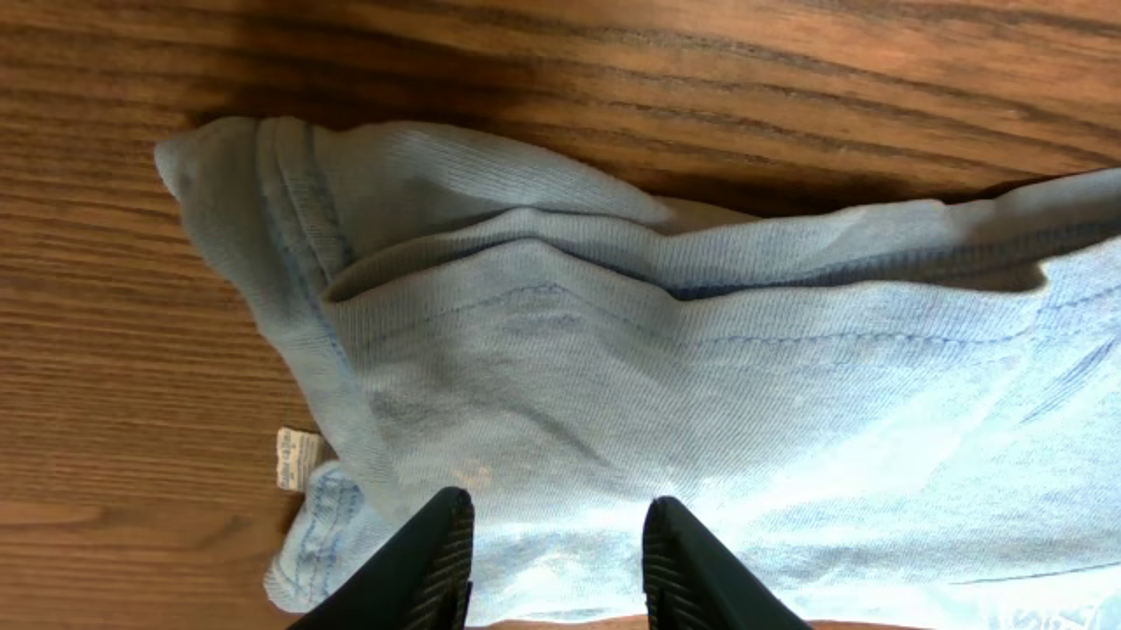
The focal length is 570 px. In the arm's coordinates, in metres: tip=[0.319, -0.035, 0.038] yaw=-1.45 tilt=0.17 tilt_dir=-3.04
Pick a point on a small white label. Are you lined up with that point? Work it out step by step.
Small white label: pixel (298, 445)
Going straight down, the gripper lands at: (559, 376)
Gap right in the picture ≈ -0.071 m
Gap up in the picture ≈ -0.037 m
Picture right, in the arm's axes = (cos(yaw), sin(yaw)) = (cos(-1.45), sin(-1.45)) = (0.121, -0.993)
Picture up, in the arm's axes = (-sin(yaw), cos(yaw)) = (0.993, 0.121)
Move = gap right × picture right + gap up × picture up = -0.071 × (0.121, -0.993) + (-0.037) × (0.993, 0.121) = (-0.045, 0.066) m
New position = tip + move = (0.319, -0.035) + (-0.045, 0.066) = (0.274, 0.031) m
Distance to move = √((-0.045)² + 0.066²) = 0.080 m
Lined up (within 0.02 m)? 0.080 ≥ 0.02, so no
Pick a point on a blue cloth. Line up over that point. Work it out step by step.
Blue cloth: pixel (578, 347)
Going straight down, the gripper lands at: (559, 376)
Gap right in the picture ≈ 0.004 m
Gap up in the picture ≈ 0.009 m
Picture right, in the arm's axes = (cos(yaw), sin(yaw)) = (cos(-1.45), sin(-1.45)) = (0.121, -0.993)
Picture up, in the arm's axes = (-sin(yaw), cos(yaw)) = (0.993, 0.121)
Move = gap right × picture right + gap up × picture up = 0.004 × (0.121, -0.993) + 0.009 × (0.993, 0.121) = (0.009, -0.003) m
New position = tip + move = (0.319, -0.035) + (0.009, -0.003) = (0.328, -0.038) m
Distance to move = √(0.009² + (-0.003)²) = 0.009 m
Lined up before moving (within 0.02 m)? 0.009 < 0.02, so yes
